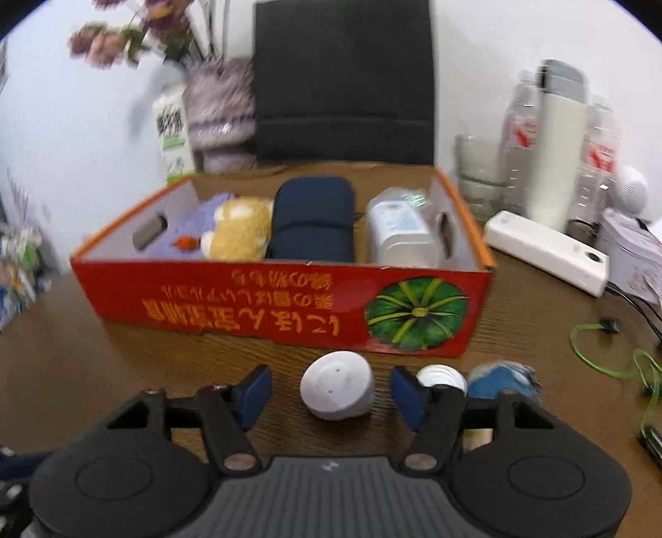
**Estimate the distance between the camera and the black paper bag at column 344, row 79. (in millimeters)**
320

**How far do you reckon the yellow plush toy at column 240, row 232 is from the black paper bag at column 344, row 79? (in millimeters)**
254

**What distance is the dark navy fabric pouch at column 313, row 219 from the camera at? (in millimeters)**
237

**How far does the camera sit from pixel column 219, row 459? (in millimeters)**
54

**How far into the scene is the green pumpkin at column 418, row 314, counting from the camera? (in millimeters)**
171

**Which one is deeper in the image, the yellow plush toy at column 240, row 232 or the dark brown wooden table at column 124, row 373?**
yellow plush toy

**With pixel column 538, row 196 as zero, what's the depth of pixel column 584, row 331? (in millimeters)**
-96

